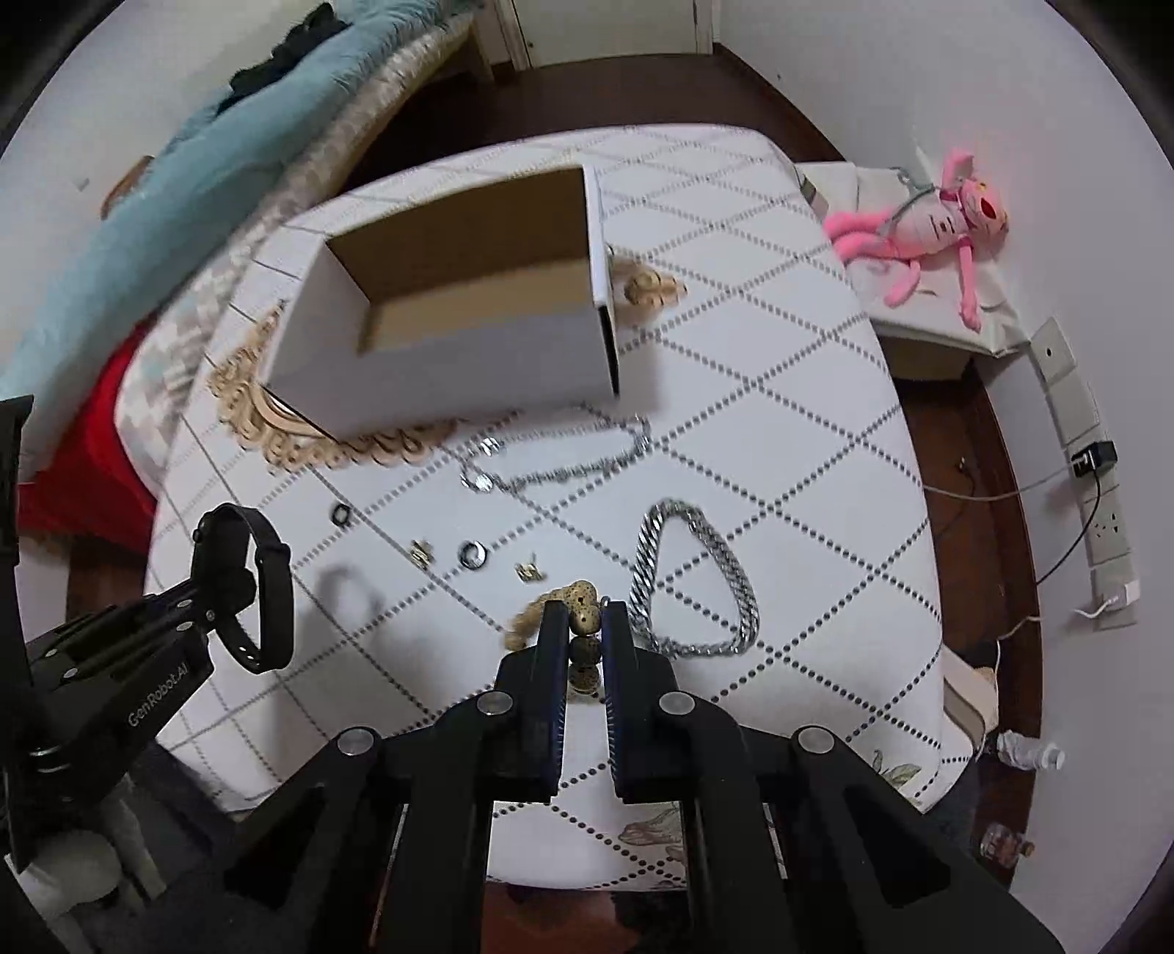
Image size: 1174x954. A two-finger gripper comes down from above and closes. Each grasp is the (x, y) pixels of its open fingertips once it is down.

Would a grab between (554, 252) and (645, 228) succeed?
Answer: Yes

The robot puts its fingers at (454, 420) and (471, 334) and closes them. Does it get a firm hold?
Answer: Yes

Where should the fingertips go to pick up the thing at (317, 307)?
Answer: [[570, 270], [634, 261]]

